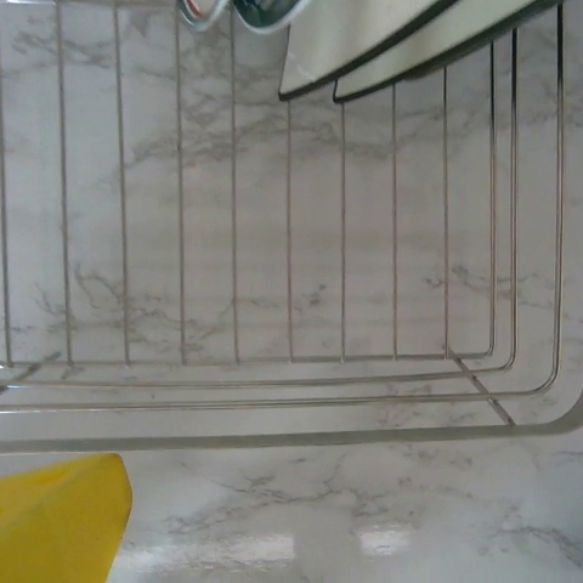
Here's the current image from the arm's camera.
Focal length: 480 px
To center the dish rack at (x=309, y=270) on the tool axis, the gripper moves 35 mm left and 37 mm down.
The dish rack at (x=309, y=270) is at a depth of 295 mm.
